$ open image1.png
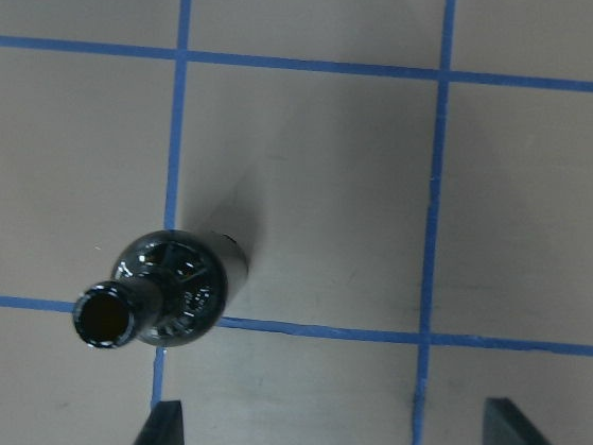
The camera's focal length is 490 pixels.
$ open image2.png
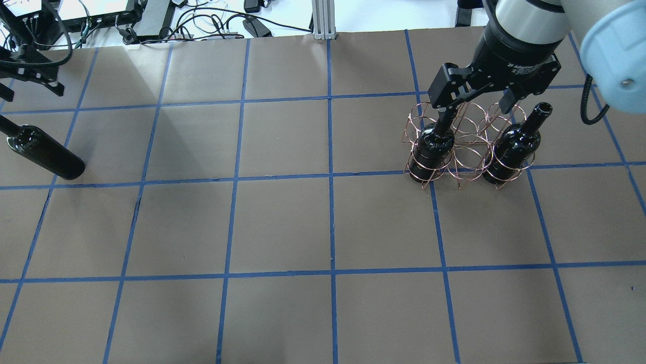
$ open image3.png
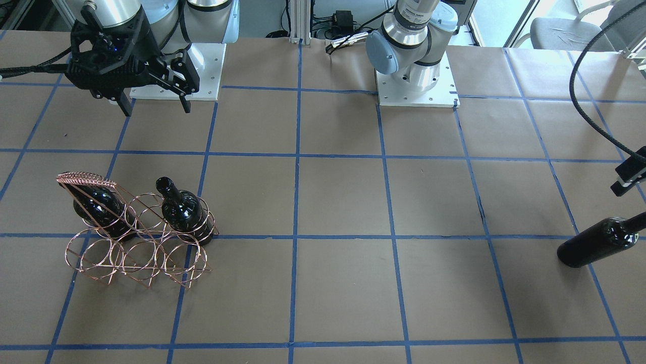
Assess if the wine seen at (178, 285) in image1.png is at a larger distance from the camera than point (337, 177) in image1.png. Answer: no
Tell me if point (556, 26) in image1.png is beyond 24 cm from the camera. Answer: yes
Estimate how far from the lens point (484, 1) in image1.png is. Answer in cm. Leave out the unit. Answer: 45.1
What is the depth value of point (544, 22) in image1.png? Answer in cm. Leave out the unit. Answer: 45.0
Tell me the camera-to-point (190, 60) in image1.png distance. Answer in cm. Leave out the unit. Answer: 45.2
